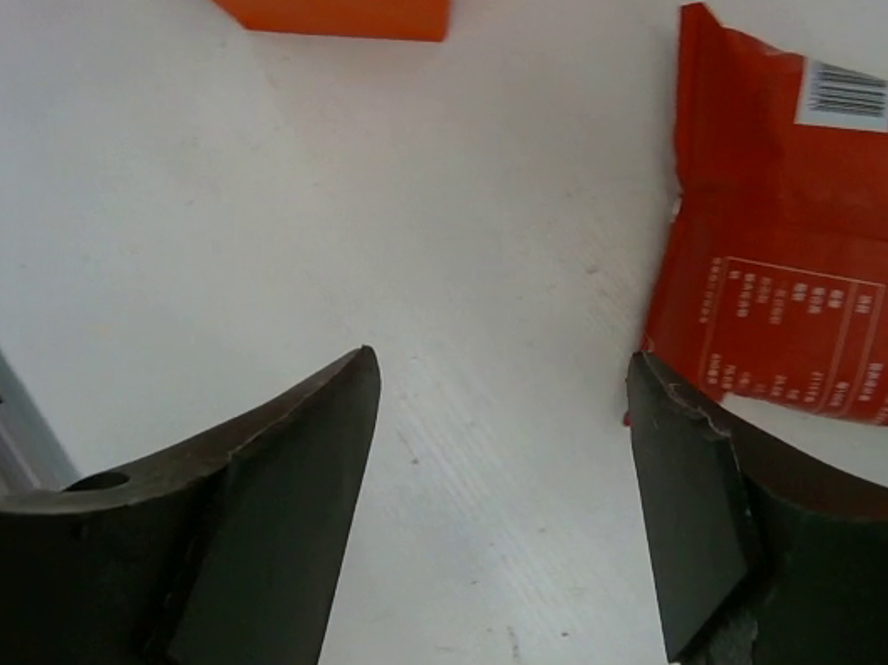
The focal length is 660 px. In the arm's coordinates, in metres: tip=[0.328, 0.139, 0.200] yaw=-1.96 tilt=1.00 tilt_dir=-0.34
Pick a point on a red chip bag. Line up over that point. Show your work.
Red chip bag: at (862, 270)
Spot straight below the gripper: (545, 364)
Offset right in the picture ≈ 0.119 m
Offset up in the picture ≈ 0.035 m
Picture right, in the arm's axes = (cos(yaw), sin(yaw)) = (cos(-1.96), sin(-1.96)) = (-0.379, -0.925)
Picture up, in the arm's axes = (-sin(yaw), cos(yaw)) = (0.925, -0.379)
Move = offset right × picture right + offset up × picture up = 0.119 × (-0.379, -0.925) + 0.035 × (0.925, -0.379) = (-0.013, -0.123) m
Target = tip + move = (0.328, 0.139) + (-0.013, -0.123) = (0.315, 0.016) m
Distance to move = √((-0.013)² + (-0.123)²) = 0.124 m
Already lined up (within 0.02 m)? 0.124 ≥ 0.02, so no
